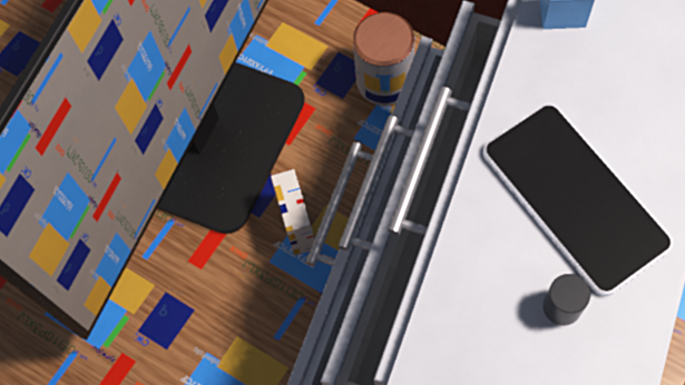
If I'm looking through this camera, how far away is the box @ (293, 211)? -> The box @ (293, 211) is at a depth of 110.0 cm.
Which is nearer in depth, the can @ (382, 56) or the phone @ (577, 199)? -> The nearer to the camera, of the can @ (382, 56) and the phone @ (577, 199), is the phone.
Can you tell if the spot at (252, 323) is closer to the camera than the monitor @ (131, 111)? -> no
